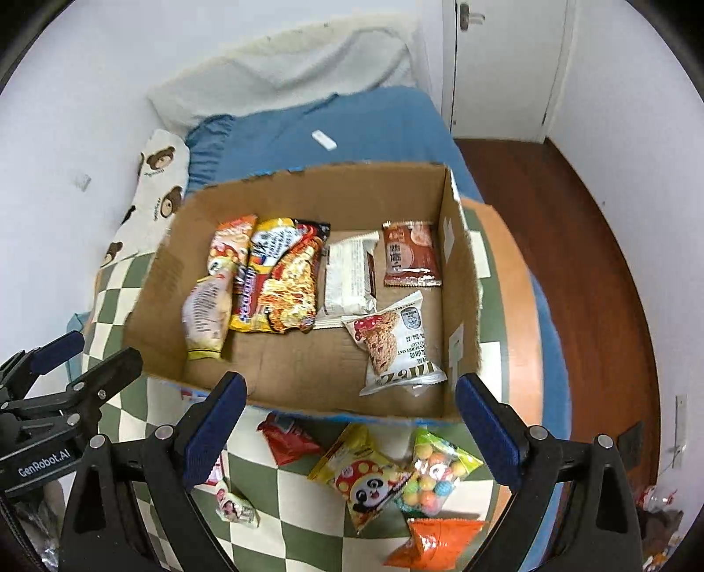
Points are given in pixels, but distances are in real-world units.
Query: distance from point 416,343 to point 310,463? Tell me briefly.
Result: approx 0.165 m
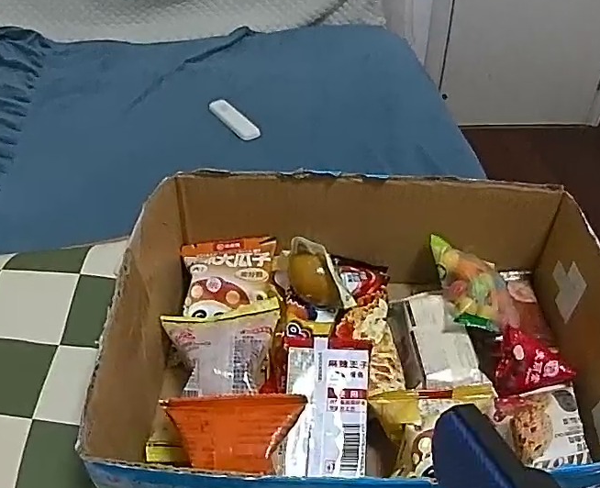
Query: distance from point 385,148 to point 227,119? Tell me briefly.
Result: approx 0.353 m
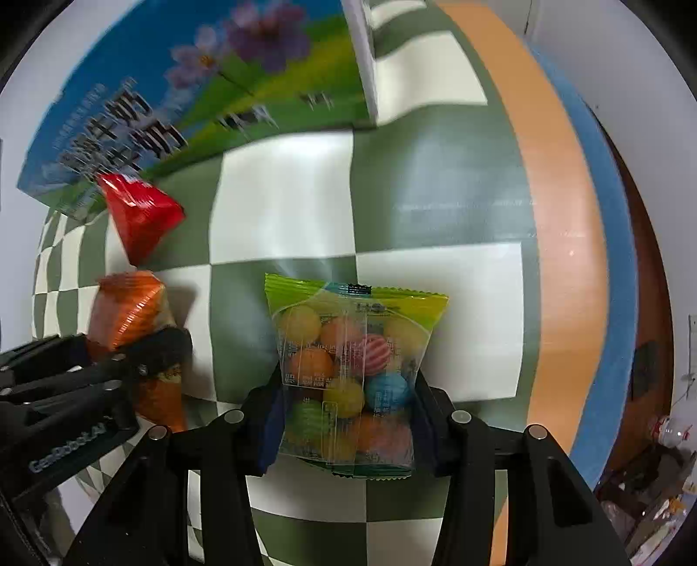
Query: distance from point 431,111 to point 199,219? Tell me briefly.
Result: approx 0.141 m
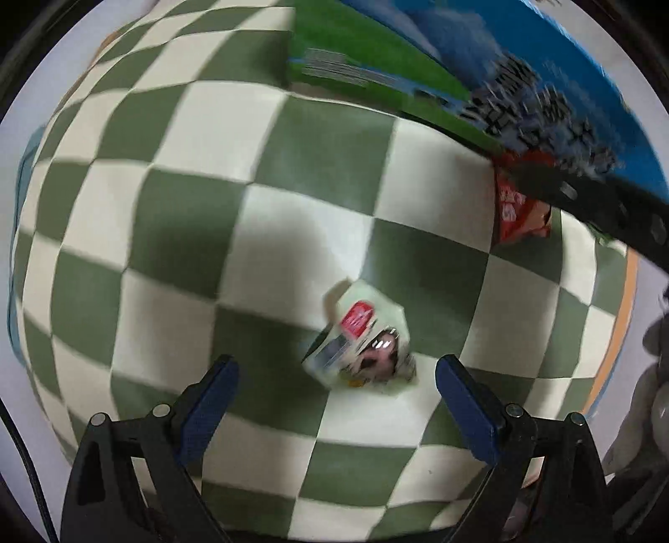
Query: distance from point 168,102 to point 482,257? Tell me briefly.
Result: approx 0.232 m
